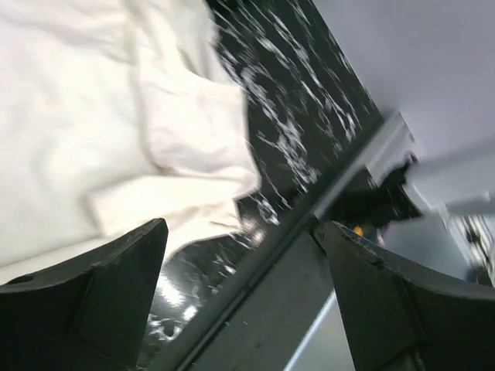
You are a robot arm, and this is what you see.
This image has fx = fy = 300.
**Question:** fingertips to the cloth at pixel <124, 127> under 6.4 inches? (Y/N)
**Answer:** N

